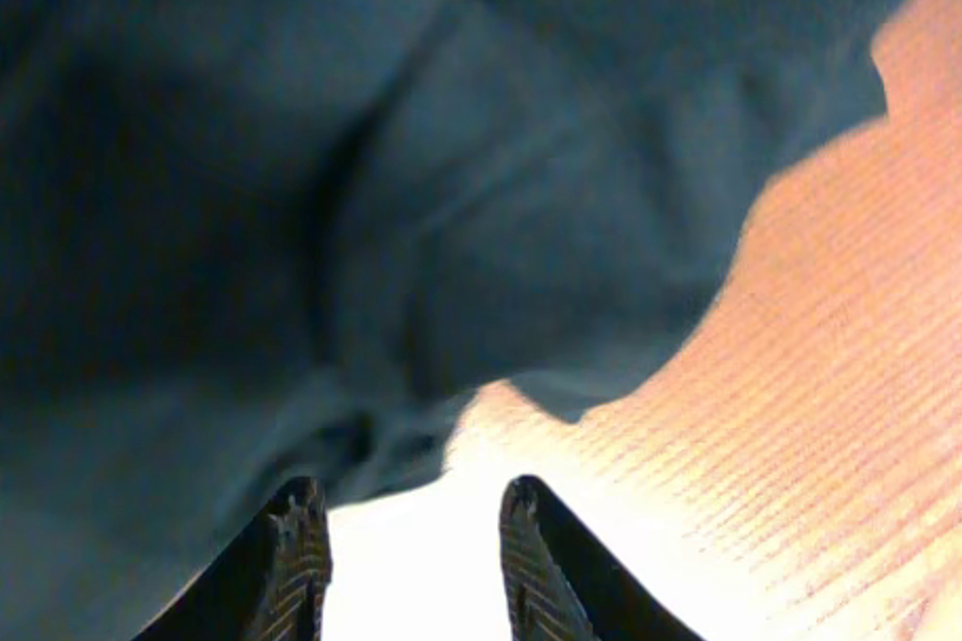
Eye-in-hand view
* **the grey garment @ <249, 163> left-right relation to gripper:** Left
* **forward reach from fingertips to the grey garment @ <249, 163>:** 12.5 cm
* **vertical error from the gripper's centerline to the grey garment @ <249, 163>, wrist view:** 1.1 cm up
